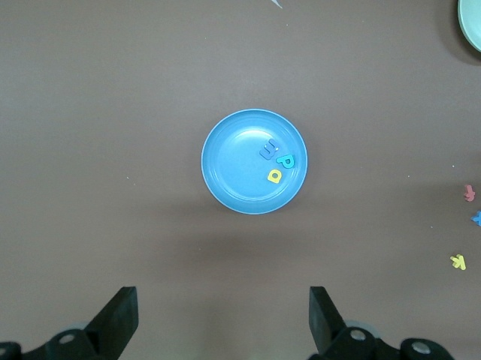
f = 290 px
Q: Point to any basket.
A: I can't see the basket here.
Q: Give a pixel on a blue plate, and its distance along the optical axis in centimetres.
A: 225,180, 56 centimeters
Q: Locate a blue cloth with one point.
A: This photo doesn't show any blue cloth.
